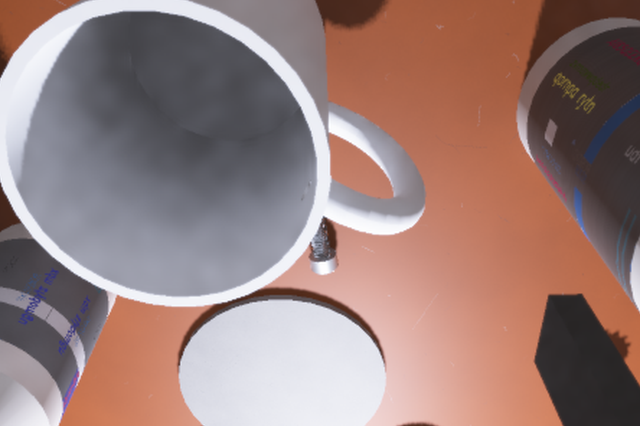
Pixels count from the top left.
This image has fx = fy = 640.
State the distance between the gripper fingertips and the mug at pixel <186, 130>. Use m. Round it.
About 0.15 meters straight-line.
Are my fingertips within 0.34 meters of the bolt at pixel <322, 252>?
yes
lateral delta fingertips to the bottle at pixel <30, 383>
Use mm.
Maybe 87 millimeters left.
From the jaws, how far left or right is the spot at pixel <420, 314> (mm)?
59 millimeters right.
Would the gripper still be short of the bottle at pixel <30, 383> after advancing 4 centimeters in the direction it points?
yes
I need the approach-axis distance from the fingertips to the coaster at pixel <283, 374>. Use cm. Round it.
15 centimeters in the pointing direction.
